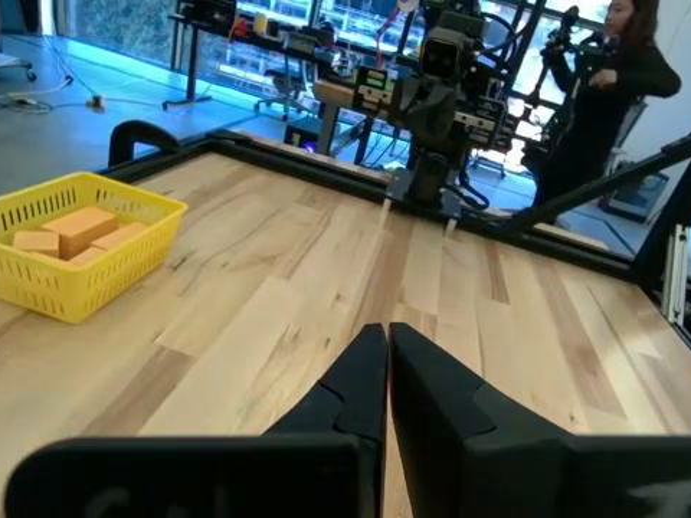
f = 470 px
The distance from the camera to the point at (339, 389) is 0.072 m.
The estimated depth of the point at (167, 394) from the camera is 0.304 m.
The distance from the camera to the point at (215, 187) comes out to 0.646 m.
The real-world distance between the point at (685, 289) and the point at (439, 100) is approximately 0.508 m.
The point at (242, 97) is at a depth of 4.782 m.
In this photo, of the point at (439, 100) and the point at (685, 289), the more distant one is the point at (685, 289).
